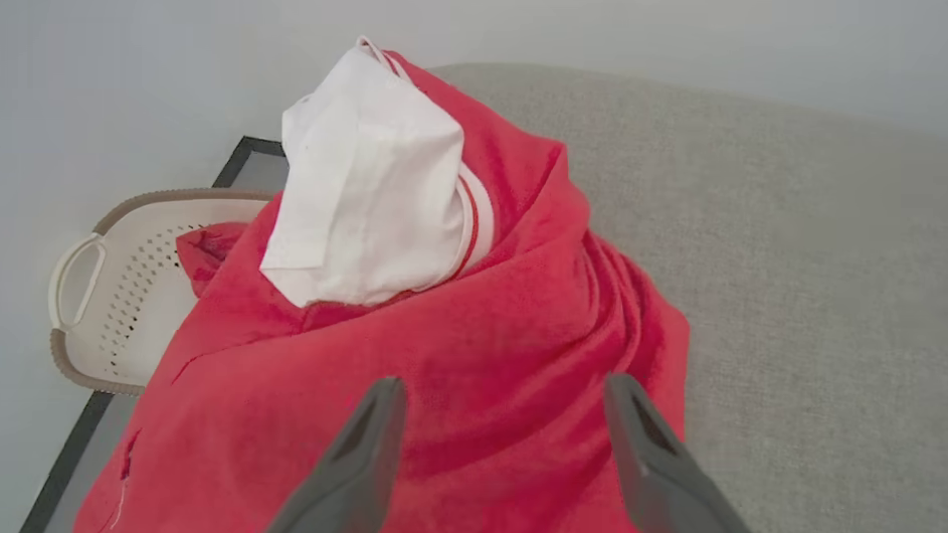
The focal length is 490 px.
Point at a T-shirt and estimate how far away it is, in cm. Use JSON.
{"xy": [476, 441], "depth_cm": 20.0}
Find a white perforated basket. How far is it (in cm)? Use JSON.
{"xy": [132, 302], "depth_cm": 60.9}
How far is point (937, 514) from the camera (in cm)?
20.5
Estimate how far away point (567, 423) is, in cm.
20.1
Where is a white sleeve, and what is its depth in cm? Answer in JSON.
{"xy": [370, 191], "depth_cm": 21.3}
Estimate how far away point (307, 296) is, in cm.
22.7
